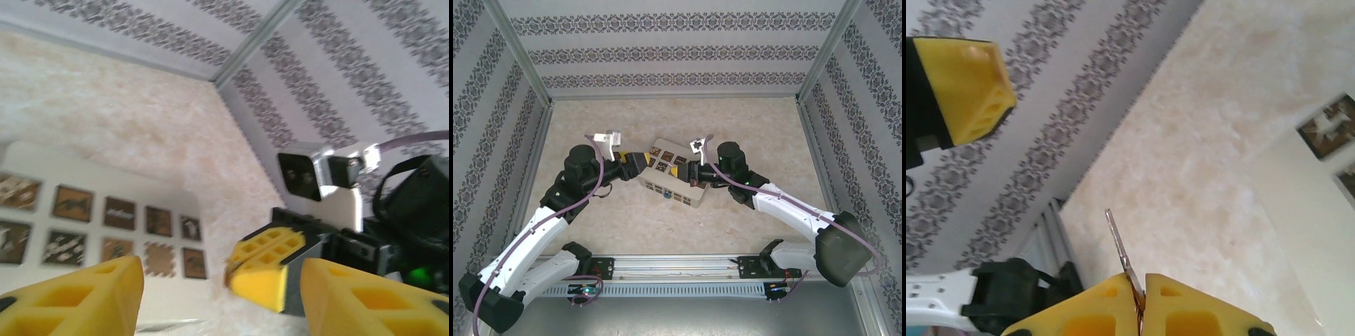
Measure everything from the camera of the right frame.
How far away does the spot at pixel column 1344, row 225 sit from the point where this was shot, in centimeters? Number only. 18.7
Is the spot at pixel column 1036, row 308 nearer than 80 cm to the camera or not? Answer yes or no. yes
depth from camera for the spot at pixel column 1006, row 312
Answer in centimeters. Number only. 37.9
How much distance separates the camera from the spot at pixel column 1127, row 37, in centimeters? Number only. 67.8
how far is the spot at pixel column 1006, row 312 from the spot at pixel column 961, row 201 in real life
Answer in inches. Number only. 14.6
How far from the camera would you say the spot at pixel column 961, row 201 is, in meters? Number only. 0.673
